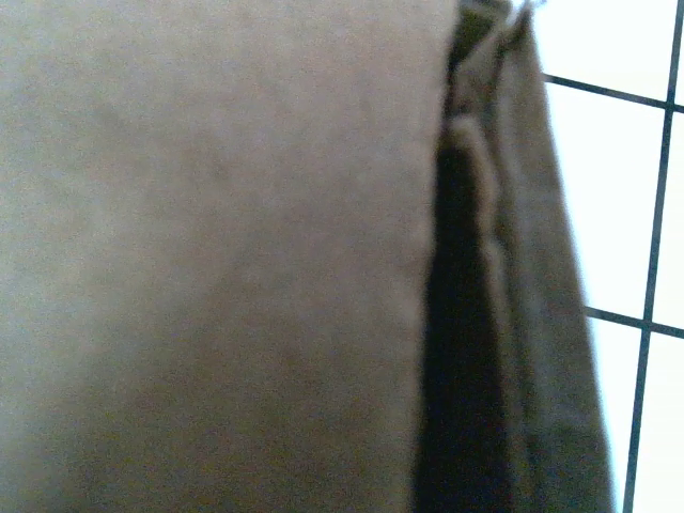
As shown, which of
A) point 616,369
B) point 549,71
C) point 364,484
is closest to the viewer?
point 364,484

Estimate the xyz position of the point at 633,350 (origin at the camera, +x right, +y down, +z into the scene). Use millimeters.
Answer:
(118, 36, 170)

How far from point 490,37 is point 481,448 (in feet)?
0.62

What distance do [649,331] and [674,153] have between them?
3.17 inches

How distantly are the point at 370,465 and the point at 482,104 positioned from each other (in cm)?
17.1

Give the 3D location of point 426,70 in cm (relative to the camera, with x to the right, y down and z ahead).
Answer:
(3.8, -8.6, 18.9)

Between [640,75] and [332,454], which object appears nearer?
[332,454]

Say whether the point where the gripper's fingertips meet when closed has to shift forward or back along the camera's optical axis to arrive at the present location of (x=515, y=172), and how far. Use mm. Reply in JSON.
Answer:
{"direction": "forward", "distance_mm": 89}

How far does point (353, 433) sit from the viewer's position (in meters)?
0.07

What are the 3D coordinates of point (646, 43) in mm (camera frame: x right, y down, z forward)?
(140, -100, 193)

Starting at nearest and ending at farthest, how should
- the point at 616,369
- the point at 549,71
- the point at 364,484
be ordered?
the point at 364,484, the point at 616,369, the point at 549,71

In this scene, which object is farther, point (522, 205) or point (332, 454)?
point (522, 205)

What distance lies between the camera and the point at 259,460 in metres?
0.07

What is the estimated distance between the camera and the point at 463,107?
0.19 m

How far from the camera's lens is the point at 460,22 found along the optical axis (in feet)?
0.63

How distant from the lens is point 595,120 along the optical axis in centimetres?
18.6

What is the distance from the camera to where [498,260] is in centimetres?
17.0

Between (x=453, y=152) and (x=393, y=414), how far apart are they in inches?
5.24

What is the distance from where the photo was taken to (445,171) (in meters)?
0.18

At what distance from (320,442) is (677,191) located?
7.69 inches

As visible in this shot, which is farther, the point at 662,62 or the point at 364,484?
the point at 662,62

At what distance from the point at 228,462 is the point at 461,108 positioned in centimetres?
17.2

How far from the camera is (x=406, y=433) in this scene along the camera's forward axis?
72 millimetres

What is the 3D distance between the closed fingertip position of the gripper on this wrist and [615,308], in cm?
13.7

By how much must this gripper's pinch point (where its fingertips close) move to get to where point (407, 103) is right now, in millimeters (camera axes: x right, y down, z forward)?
(27, -104, 93)

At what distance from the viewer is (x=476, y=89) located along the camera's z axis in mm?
189
